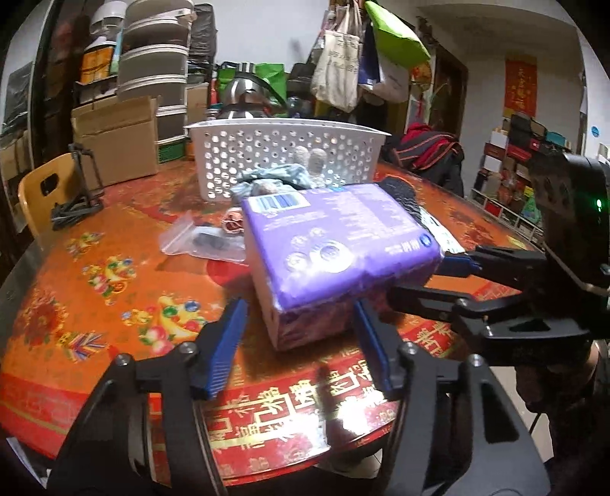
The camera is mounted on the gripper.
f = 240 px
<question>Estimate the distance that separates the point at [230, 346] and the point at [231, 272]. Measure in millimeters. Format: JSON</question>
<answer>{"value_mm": 129}</answer>
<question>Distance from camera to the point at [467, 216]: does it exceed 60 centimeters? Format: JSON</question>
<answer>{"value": false}</answer>
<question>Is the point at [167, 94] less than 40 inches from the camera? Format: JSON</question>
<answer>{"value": true}</answer>
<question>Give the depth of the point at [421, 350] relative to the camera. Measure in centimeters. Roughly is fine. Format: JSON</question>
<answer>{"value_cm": 7}</answer>
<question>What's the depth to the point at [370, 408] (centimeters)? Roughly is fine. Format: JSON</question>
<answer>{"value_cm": 11}</answer>
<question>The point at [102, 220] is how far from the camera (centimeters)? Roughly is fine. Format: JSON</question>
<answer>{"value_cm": 28}</answer>
